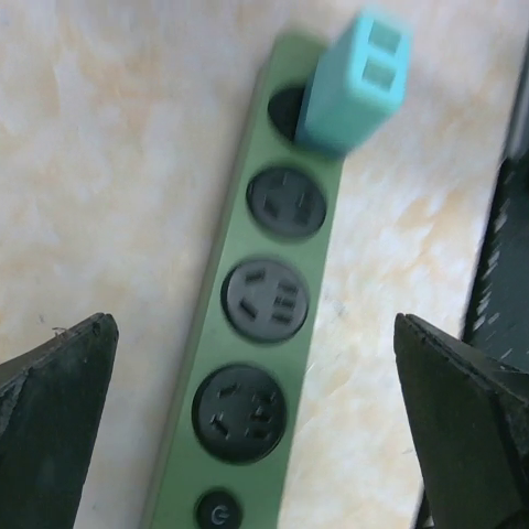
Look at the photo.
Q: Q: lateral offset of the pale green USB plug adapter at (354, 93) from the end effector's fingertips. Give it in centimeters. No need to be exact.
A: right by 4 centimeters
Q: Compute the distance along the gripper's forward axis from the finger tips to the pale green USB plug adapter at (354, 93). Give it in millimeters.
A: about 77 millimeters
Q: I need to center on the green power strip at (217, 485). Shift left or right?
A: left
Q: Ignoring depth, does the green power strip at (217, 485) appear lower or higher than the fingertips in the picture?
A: lower
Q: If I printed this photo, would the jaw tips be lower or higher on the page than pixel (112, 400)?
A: higher
